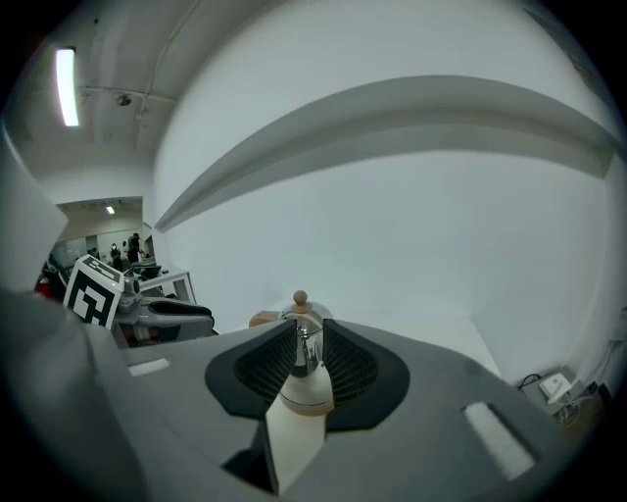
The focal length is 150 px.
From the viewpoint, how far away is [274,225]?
0.662m

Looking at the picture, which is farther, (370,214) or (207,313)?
(370,214)

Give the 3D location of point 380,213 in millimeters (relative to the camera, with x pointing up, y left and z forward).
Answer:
(116, -216, 452)

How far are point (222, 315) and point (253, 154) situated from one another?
1.278 metres

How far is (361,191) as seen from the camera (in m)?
0.467

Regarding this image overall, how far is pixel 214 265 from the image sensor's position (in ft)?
3.349

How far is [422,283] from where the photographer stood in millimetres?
423

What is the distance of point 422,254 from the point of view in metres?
0.411

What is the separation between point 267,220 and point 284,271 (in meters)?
0.254

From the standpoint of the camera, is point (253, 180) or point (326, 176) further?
point (253, 180)

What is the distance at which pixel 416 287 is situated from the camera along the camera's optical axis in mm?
434

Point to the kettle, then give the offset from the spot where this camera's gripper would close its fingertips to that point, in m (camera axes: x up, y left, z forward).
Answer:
(300, 312), offset (-0.050, 0.016, 0.122)

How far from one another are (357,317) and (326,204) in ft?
1.448

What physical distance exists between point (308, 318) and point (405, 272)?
385mm

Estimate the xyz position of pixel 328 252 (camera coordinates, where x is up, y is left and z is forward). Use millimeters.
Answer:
(-14, -55, 564)

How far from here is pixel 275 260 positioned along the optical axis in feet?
2.283

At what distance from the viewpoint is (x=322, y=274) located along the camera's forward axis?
23.30 inches

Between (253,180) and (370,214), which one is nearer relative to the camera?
(370,214)
